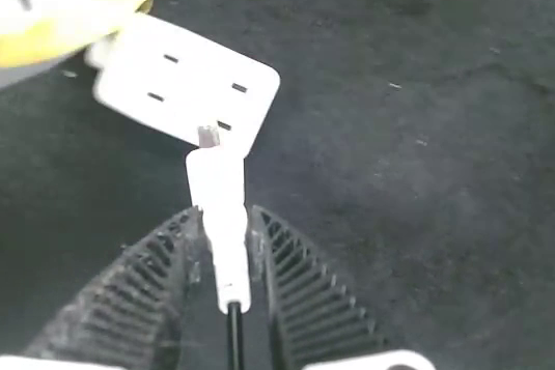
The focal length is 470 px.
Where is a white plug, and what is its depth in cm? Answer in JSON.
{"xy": [217, 186], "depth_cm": 12.9}
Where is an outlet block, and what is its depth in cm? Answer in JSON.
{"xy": [185, 79], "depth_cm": 15.1}
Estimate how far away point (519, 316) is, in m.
0.18
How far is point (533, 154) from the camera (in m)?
0.16
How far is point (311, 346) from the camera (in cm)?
8.3
